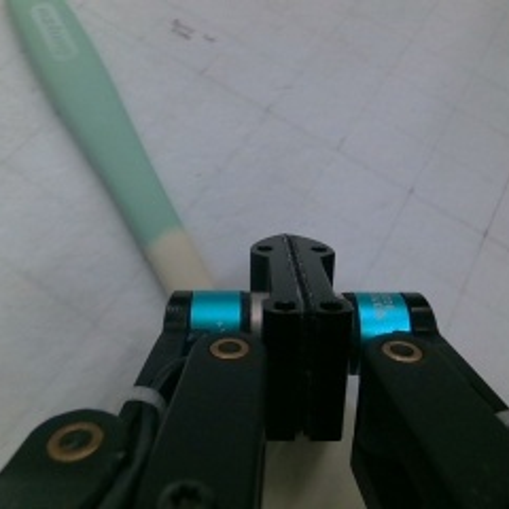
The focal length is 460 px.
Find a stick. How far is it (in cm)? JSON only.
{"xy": [102, 117], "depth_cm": 12.8}
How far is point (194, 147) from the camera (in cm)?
12.9
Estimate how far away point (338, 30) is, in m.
0.158
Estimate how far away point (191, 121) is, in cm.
13.3
